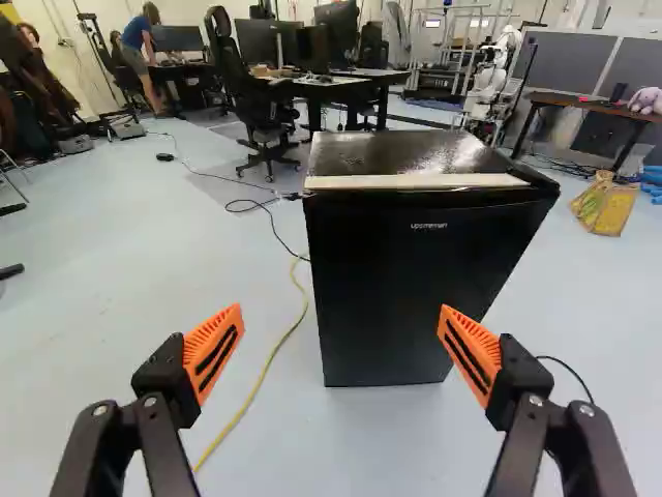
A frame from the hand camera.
**What depth does the camera see the pale strip seen at <414, 181> at?**
0.5m, roughly.

**how far away is the fridge seen at <414, 281> from the camera in this shot**
Its depth is about 0.6m.

**From where this photo was taken, how far away is the surface at <250, 280>?**
Somewhere near 1.4m.

**Is it the case that the surface at <560, 228> lies farther from the camera than the surface at <179, 75>? True or false?**
False

